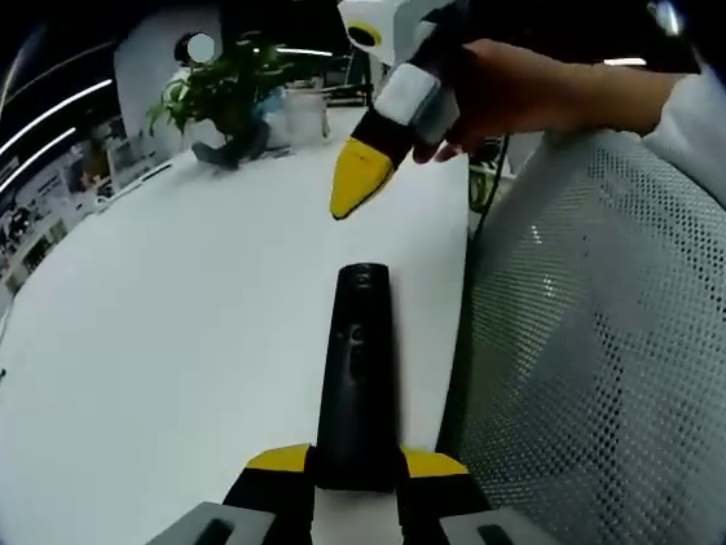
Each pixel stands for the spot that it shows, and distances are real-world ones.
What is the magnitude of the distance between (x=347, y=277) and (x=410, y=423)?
99 mm

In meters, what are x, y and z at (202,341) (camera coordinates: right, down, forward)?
(-0.116, 0.046, 0.168)

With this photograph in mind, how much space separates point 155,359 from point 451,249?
25.7cm

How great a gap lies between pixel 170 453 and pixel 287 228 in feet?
0.761

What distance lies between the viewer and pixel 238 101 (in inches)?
19.05

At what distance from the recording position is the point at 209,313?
0.621ft

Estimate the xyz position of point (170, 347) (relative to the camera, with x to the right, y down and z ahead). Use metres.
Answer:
(-0.147, 0.052, 0.164)

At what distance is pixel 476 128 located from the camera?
0.149 m

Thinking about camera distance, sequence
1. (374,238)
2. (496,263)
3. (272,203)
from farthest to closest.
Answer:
(272,203) → (374,238) → (496,263)

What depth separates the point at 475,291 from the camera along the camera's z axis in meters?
0.197

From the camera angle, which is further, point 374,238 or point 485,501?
point 374,238

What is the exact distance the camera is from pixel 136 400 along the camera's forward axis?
128 mm

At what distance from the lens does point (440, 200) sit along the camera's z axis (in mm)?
309

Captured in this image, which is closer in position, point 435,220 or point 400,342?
point 400,342

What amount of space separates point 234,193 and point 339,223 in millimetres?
217

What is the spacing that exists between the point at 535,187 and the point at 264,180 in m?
0.381

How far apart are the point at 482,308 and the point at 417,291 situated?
1.90 inches

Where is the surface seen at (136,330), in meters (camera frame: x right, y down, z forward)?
(-0.202, 0.043, 0.178)

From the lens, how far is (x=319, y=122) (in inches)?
21.39

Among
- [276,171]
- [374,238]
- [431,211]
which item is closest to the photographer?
[374,238]

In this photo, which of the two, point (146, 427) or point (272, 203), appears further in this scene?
point (272, 203)

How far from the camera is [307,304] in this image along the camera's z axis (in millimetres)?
190

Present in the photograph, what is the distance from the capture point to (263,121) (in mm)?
528
